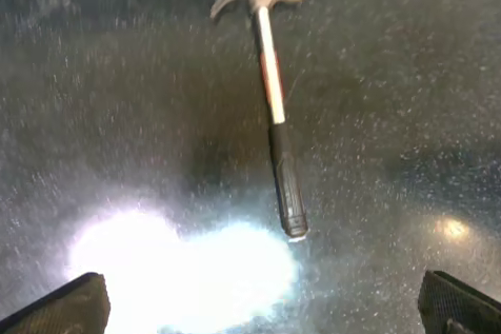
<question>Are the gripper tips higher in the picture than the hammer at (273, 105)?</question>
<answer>no</answer>
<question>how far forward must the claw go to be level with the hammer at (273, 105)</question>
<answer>about 7in</answer>
